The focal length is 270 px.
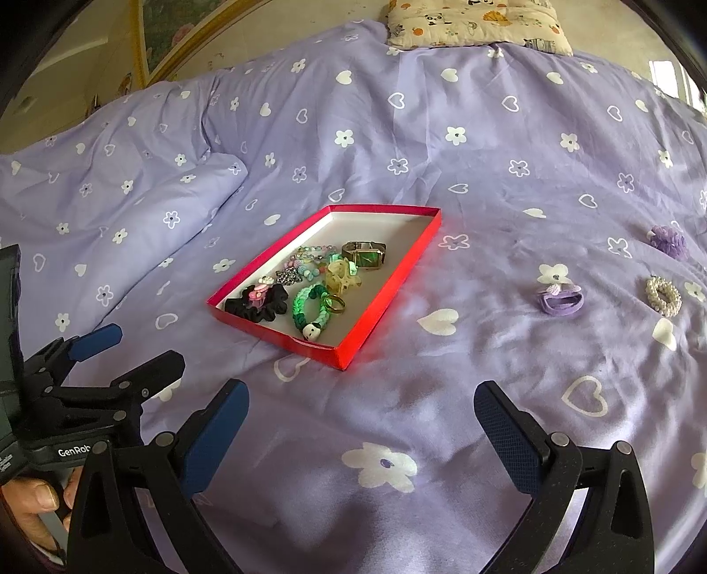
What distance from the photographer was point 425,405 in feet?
0.543

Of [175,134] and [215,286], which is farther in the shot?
[175,134]

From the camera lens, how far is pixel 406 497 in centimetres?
10.2

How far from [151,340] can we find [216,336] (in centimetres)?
12.3

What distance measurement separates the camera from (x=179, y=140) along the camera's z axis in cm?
64.7

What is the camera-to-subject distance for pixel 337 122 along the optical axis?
0.508 metres

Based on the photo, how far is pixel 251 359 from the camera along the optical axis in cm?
25.6

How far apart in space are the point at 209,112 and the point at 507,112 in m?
0.863

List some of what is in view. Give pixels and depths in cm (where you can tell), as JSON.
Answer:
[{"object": "square watch", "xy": [366, 256], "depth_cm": 32.6}, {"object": "purple band", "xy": [560, 301]}, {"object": "shallow red box", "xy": [389, 287], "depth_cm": 26.2}, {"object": "ring", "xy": [332, 303]}, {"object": "pearl scrunchie", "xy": [663, 294]}]

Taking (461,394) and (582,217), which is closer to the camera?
(461,394)

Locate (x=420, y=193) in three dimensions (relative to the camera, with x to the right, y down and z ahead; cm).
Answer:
(10.9, -19.8, 45.6)

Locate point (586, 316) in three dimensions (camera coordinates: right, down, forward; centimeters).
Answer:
(20.7, 1.3, 18.4)

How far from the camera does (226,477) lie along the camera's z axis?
0.408 feet

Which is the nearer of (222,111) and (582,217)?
(582,217)

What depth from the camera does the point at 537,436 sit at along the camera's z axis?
0.208ft

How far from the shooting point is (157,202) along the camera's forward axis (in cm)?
50.2

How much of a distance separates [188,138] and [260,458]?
39.05 inches

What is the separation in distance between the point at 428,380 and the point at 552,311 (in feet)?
0.445
